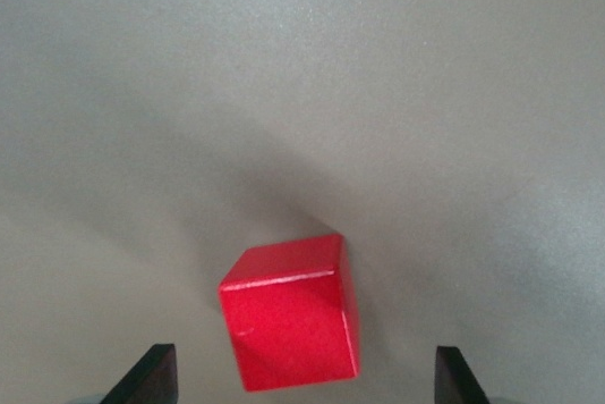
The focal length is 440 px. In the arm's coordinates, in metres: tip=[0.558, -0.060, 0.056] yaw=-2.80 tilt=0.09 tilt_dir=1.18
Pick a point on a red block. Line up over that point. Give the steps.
Red block: pixel (292, 314)
Going straight down, the gripper lands at: (309, 360)
Offset right in the image ≈ -0.006 m
Offset up in the image ≈ 0.019 m
Image right, in the arm's axes = (cos(yaw), sin(yaw)) = (cos(-2.80), sin(-2.80)) = (-0.942, -0.335)
Image up, in the arm's axes = (-sin(yaw), cos(yaw)) = (0.335, -0.942)
Move = offset right × image right + offset up × image up = -0.006 × (-0.942, -0.335) + 0.019 × (0.335, -0.942) = (0.012, -0.016) m
Goal = tip + move = (0.558, -0.060) + (0.012, -0.016) = (0.570, -0.076) m
Length of the move = √(0.012² + (-0.016)²) = 0.02000 m
Lined up before the move (within 0.02 m)? 0.02000 ≥ 0.02, so no
